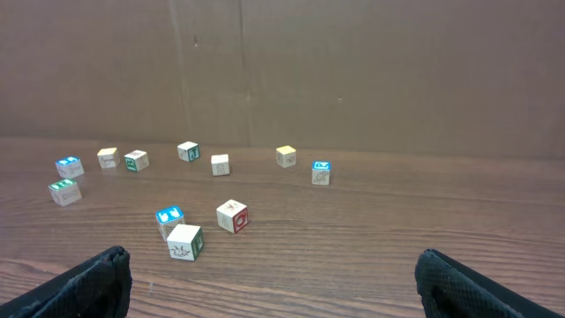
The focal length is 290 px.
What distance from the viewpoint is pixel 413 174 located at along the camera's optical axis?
522mm

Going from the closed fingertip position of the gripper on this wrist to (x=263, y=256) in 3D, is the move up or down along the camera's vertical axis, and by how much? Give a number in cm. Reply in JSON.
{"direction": "down", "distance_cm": 8.5}

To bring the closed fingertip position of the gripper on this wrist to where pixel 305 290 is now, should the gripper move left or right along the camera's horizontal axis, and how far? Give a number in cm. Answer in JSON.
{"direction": "right", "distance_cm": 2.8}

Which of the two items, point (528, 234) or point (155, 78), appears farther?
point (155, 78)

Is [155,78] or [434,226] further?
[155,78]

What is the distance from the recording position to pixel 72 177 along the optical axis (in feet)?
1.753

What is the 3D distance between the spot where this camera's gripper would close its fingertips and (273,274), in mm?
249

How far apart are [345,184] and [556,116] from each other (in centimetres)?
42.6

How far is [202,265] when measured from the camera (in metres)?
0.337

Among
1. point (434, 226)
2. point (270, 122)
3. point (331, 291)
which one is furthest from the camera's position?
point (270, 122)

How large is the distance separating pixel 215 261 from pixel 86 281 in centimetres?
28.8

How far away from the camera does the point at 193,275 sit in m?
0.325

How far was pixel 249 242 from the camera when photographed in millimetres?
371

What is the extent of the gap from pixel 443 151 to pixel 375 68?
0.229m

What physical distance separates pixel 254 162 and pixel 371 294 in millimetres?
346

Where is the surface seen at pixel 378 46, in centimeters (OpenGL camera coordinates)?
(18.3, 20.7, -53.0)

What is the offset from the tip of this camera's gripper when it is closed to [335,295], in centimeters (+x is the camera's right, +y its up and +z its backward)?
(5.8, -10.8, -20.2)

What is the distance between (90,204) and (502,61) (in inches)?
29.53

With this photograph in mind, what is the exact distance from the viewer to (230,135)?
2.155 ft

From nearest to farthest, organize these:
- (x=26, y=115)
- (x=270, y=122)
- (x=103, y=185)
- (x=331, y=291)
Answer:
(x=331, y=291)
(x=103, y=185)
(x=270, y=122)
(x=26, y=115)

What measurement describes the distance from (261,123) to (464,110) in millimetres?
408

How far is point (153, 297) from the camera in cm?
29.8

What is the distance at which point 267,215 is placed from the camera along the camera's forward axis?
42.1 centimetres

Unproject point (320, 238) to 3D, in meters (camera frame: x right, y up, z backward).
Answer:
(0.054, -0.105, -0.375)

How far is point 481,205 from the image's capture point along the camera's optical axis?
0.432 meters

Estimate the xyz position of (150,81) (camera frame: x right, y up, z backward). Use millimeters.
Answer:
(-288, 170, -636)

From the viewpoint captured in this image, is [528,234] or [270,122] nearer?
[528,234]
